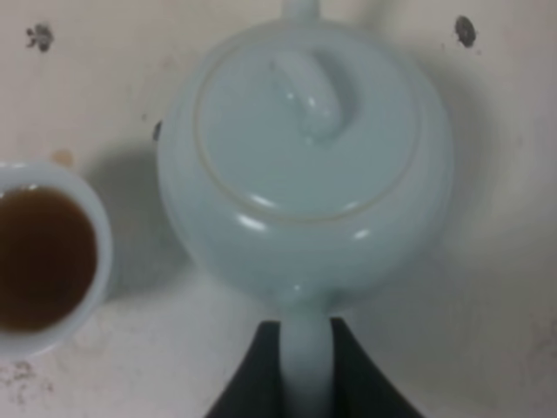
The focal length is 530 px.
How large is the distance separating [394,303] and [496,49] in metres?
0.10

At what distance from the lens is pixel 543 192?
0.18m

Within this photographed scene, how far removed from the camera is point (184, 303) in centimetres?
18.9

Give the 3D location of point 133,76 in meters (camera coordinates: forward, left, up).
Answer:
(0.207, 0.057, 0.052)

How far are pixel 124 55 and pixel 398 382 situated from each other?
0.16 meters

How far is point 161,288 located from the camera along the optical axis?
19.1cm

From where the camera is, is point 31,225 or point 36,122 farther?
point 36,122

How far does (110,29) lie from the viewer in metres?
0.21

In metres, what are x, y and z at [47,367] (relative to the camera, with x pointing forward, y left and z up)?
(0.189, 0.083, -0.056)

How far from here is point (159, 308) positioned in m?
0.19

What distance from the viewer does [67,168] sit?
0.20m

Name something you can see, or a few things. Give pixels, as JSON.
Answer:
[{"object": "teapot", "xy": [305, 165]}]

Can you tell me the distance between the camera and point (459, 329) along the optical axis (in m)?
0.18

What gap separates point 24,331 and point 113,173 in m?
0.07

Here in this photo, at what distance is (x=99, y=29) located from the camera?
21.2 centimetres

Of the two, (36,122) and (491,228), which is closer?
(491,228)

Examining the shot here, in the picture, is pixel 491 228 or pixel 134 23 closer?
pixel 491 228

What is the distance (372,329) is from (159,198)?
0.09 m
